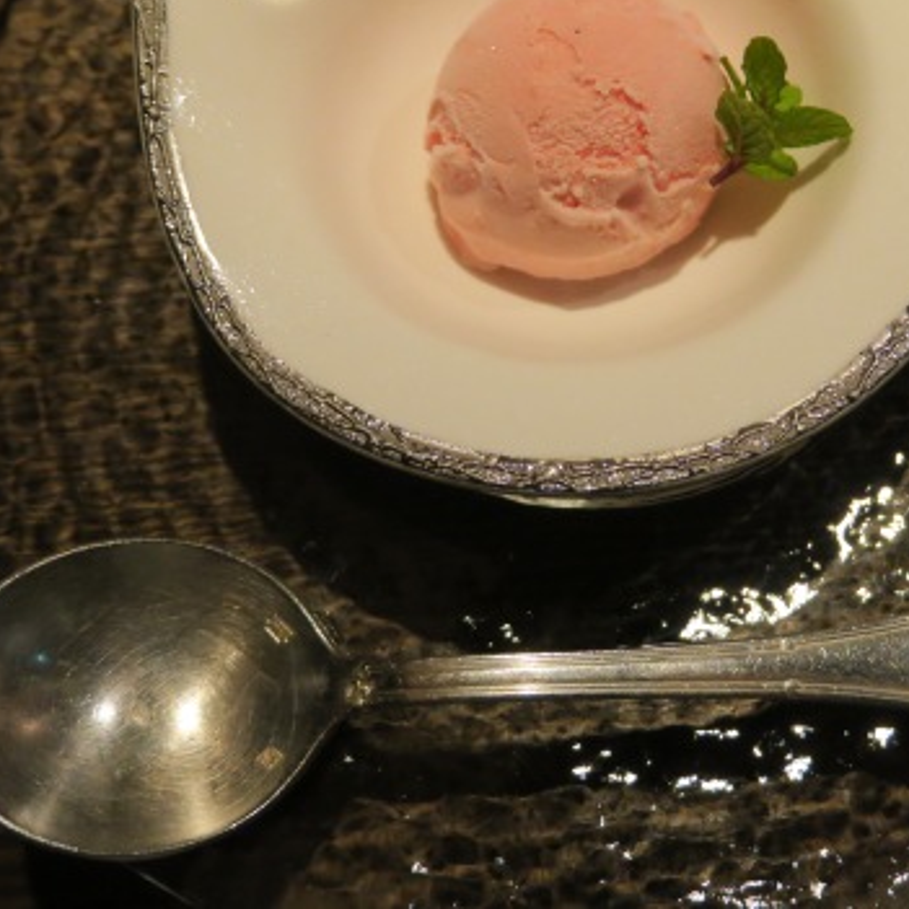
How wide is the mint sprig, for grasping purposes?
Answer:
2.1 cm
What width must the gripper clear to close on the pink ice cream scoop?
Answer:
4.5 cm
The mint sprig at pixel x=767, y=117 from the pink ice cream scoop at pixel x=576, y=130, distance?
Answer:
2.9 cm
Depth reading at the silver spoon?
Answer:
25.5 cm
